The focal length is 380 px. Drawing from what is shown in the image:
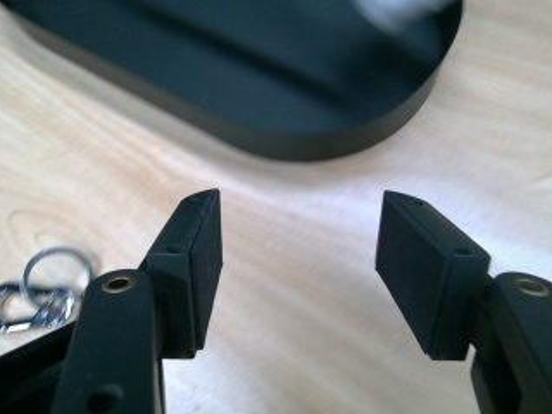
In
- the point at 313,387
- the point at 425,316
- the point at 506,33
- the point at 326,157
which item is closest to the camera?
the point at 425,316

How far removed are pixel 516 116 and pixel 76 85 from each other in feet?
0.804

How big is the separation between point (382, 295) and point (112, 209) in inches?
5.49

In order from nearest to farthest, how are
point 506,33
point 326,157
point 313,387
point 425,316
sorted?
point 425,316
point 313,387
point 326,157
point 506,33

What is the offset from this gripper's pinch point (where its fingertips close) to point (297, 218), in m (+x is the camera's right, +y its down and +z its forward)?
(0.003, -0.001, 0.070)

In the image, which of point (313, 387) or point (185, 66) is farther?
point (185, 66)

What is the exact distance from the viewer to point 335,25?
0.215 meters

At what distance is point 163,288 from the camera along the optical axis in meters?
0.075

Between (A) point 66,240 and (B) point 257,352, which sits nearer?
(B) point 257,352

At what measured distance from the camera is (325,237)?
7.00 inches

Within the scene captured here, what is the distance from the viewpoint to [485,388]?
0.068 metres

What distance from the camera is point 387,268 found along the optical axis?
108mm

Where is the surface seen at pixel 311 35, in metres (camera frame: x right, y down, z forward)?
(0.020, -0.098, 0.214)

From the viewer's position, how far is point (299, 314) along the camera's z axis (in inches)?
6.59

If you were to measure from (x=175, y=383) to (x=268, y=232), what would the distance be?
0.079 metres

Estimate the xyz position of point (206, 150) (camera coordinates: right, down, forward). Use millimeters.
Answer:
(-37, -30, 199)

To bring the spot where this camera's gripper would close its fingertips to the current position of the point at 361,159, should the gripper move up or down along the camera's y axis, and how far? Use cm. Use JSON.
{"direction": "up", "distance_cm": 3.0}

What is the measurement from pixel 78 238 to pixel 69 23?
0.147 metres

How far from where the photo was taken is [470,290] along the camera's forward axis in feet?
0.247

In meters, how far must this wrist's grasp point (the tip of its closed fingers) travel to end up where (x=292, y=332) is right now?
0.072

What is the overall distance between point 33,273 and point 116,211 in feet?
0.166

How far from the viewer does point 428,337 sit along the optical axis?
81mm

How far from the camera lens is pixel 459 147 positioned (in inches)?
7.35

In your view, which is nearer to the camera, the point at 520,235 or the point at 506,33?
the point at 520,235

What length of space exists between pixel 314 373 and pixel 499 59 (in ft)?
0.613

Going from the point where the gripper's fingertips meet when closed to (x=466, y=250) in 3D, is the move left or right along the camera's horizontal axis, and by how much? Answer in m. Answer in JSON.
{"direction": "right", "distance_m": 0.031}

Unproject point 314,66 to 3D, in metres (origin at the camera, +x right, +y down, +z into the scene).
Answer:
(0.021, -0.078, 0.208)
